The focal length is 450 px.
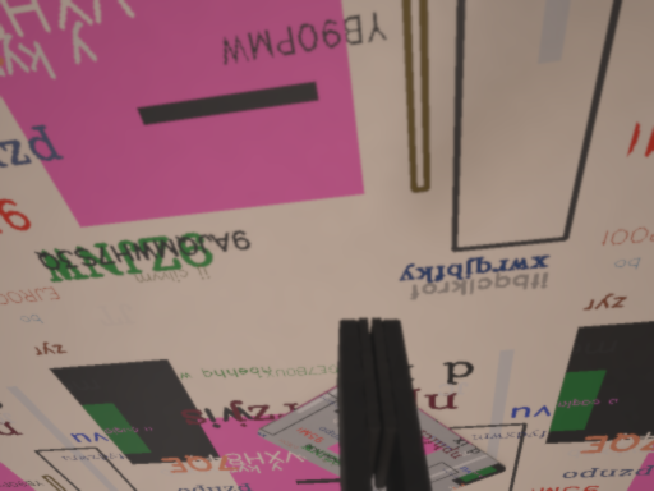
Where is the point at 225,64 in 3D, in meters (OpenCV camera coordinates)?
(-0.019, -0.034, 0.084)

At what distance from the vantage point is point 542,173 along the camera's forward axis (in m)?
0.096

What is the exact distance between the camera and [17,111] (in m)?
0.091

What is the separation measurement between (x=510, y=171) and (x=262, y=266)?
0.206ft

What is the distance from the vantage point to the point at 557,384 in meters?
0.142

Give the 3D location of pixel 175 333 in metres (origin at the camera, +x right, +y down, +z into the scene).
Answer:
(-0.045, 0.026, 0.132)

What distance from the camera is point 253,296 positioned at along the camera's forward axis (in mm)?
122

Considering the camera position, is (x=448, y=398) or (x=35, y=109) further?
(x=448, y=398)

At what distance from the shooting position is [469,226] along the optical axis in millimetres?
105

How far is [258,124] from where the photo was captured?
0.299ft

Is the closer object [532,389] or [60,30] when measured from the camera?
[60,30]

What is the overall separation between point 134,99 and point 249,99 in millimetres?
23

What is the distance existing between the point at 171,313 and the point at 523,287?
0.096m

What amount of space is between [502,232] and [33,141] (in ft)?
0.348

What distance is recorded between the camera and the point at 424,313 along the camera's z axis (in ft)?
0.407

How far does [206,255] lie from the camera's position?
0.371 feet
